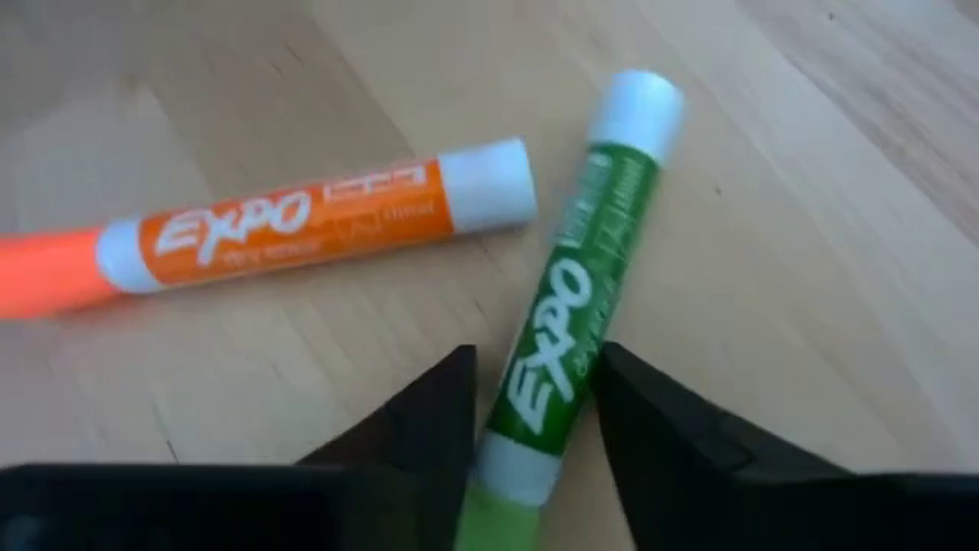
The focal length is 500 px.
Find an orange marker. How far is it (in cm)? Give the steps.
Location: (291, 230)
Endpoints: (257, 198), (270, 270)
Span in the image = √((270 - 257)² + (270 - 198)²) = 73 px
Physical span ≈ 1.6 cm
Depth = focal length · physical span / span in the image = 500 · 1.6 / 73 = 11.0 cm
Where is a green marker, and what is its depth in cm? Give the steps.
Location: (565, 345)
Endpoints: (532, 303), (605, 328)
Span in the image = √((605 - 532)² + (328 - 303)²) = 77 px
Physical span ≈ 1.5 cm
Depth = focal length · physical span / span in the image = 500 · 1.5 / 77 = 9.7 cm
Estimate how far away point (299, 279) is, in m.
0.126
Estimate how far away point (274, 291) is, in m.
0.125
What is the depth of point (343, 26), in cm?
14.4
